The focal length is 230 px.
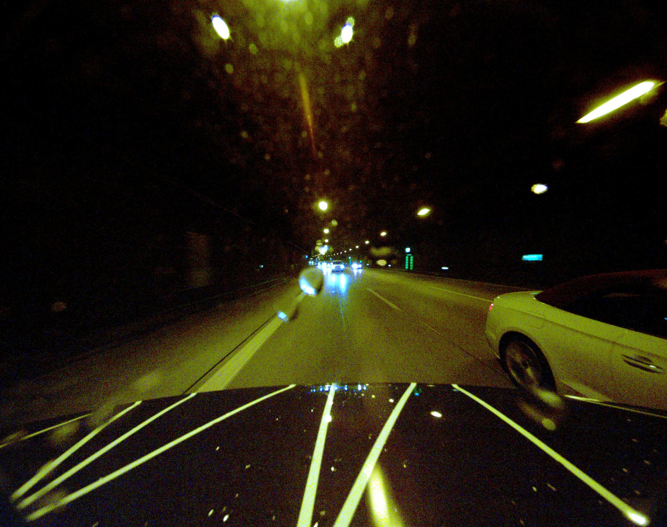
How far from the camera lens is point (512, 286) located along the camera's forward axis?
3.04 meters

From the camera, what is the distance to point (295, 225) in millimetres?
21426

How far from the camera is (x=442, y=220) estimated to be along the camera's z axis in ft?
62.1

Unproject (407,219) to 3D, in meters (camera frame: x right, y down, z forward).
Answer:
(5.78, -3.71, 18.48)

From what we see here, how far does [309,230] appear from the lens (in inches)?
985

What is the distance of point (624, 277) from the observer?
28.6ft

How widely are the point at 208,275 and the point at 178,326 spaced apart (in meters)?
3.84

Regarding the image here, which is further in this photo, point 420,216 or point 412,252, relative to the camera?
point 412,252

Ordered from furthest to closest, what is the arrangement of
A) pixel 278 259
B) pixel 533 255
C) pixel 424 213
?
1. pixel 278 259
2. pixel 424 213
3. pixel 533 255

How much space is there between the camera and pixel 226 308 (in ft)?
30.1

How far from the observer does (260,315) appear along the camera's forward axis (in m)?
7.77

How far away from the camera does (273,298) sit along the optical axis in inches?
464

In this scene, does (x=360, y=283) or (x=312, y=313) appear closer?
(x=312, y=313)

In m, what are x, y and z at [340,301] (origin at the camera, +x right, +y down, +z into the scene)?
(0.26, 1.52, 10.04)

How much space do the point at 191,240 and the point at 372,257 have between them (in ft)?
167

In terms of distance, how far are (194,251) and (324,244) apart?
37282 millimetres

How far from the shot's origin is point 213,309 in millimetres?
8497

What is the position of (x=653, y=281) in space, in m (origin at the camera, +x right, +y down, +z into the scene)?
(10.75, 0.51, 7.90)

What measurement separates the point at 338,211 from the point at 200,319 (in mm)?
10934

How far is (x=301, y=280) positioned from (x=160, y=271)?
16.8 meters

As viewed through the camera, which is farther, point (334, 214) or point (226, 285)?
point (334, 214)

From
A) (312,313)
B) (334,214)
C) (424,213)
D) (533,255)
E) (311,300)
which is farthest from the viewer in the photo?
(334,214)

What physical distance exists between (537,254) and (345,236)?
21721 millimetres
